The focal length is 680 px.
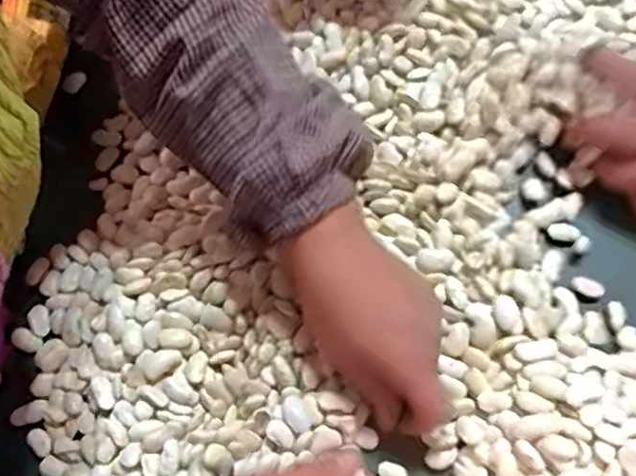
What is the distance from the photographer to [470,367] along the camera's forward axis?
0.416 meters

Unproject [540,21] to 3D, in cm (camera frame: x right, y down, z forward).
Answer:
(15.9, -15.4, 52.8)

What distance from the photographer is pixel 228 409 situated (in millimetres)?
397

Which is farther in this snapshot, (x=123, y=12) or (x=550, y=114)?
(x=550, y=114)

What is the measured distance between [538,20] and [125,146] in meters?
0.312

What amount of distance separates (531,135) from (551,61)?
0.058 meters

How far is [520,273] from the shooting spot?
448 mm

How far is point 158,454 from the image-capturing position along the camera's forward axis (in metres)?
0.380

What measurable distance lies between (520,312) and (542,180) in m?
0.109

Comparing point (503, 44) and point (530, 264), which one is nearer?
point (530, 264)

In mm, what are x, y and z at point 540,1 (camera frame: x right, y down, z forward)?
(162, -172, 539)

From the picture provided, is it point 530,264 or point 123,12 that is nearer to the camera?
point 123,12

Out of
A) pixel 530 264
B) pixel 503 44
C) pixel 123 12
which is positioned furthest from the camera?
pixel 503 44

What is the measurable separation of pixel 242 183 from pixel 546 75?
260 millimetres

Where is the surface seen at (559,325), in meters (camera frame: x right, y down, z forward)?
(0.148, 0.055, 0.428)

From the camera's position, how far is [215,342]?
1.337ft

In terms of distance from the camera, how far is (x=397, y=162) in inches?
18.95

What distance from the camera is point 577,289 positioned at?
45.0 centimetres

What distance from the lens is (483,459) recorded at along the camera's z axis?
391 mm

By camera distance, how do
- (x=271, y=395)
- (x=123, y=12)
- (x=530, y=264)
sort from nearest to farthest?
1. (x=123, y=12)
2. (x=271, y=395)
3. (x=530, y=264)

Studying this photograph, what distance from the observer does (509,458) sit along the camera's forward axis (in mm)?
387

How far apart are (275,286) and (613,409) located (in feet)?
0.685

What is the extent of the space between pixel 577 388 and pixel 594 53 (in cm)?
22.9
